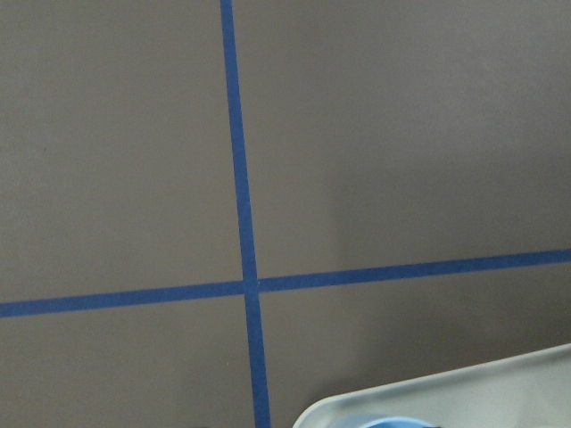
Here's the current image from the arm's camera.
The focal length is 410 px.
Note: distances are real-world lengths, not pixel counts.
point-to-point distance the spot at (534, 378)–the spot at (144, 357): 10 inches.
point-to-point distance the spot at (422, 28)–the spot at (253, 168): 8 inches.
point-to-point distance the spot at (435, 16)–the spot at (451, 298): 10 inches.
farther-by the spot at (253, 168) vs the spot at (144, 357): 2 inches.
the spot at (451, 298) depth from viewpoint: 12 inches.
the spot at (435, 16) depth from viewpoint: 15 inches.
